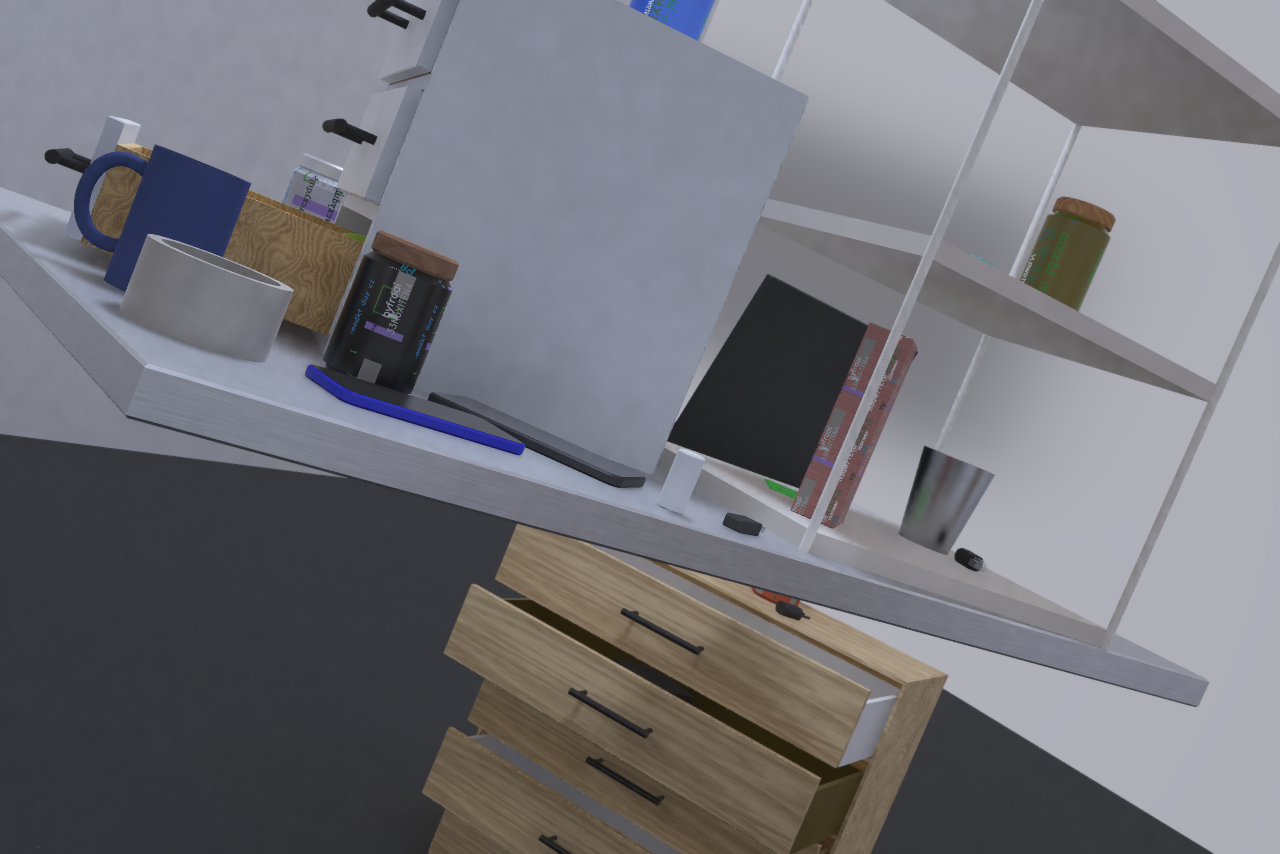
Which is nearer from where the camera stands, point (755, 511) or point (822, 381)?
point (755, 511)

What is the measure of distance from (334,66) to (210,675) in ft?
7.813

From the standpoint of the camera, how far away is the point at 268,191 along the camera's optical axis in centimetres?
448.3

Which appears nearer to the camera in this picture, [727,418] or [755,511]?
[755,511]

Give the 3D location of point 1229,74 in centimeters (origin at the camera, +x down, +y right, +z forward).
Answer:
(-28.8, 48.2, 113.0)

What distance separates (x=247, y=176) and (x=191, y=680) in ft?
6.901

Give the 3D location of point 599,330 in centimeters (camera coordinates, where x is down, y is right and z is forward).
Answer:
(-7.7, -3.2, 109.7)

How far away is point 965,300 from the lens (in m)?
1.221

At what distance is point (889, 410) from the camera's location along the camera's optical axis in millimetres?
1185

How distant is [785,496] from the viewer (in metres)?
1.250

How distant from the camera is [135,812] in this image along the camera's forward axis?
216.2cm

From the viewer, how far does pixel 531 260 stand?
42.14 inches

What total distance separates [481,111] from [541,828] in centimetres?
147.2

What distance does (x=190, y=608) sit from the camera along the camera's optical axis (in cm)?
318.7

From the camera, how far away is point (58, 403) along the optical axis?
13.498 feet

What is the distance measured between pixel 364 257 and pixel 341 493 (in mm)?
4239

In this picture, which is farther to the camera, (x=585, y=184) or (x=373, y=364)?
(x=585, y=184)
